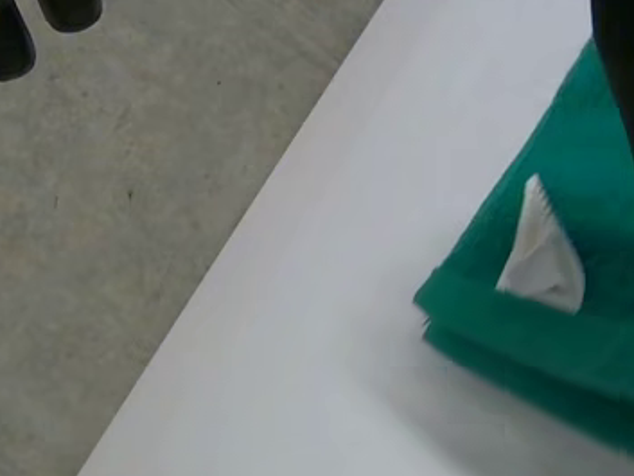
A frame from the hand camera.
1. Looking at this photo, what's the depth of the spot at pixel (442, 169)?
36.7 centimetres
2. What distance separates the spot at pixel (56, 38) from the camera?
59.3 centimetres
3. How far is the spot at pixel (378, 464) from where the picture was taken?
27.6 centimetres
4. Which of the two, the spot at pixel (205, 431) or the spot at pixel (625, 473), is further from the camera?
The spot at pixel (205, 431)
5. Checking: how far is the spot at pixel (396, 272) from my camera right now?
34.7 centimetres
6. For this image, determine the depth of the spot at pixel (397, 212).
38.1 centimetres
